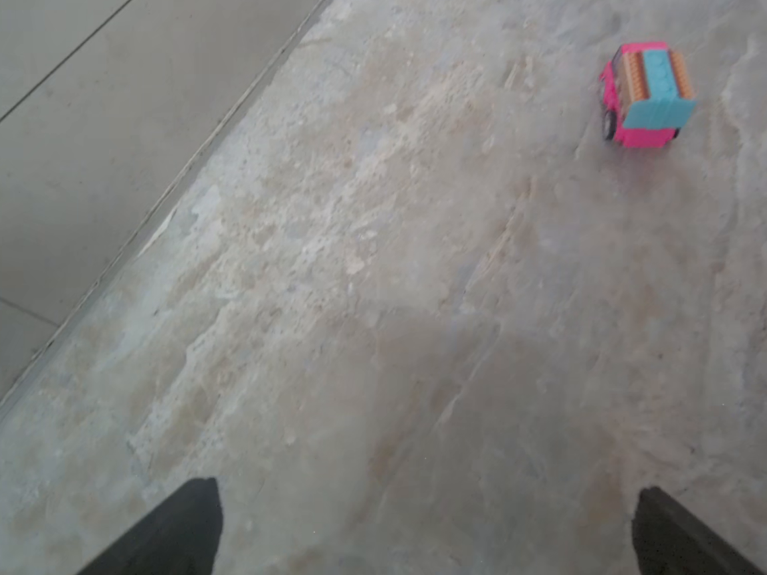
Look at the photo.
- to reach the small pink-and-teal toy near (646, 94) do the jaws go right? Answer in JSON.
- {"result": true}
- What is the forward (approach-axis) distance from the jaw tips to the small pink-and-teal toy near (646, 94), in centimetres? Answer in JSON.
- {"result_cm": 12.4}
- Work out whether, in its camera frame, the gripper shifts up or down to point straight at the small pink-and-teal toy near (646, 94). Answer in JSON.
- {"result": "up"}
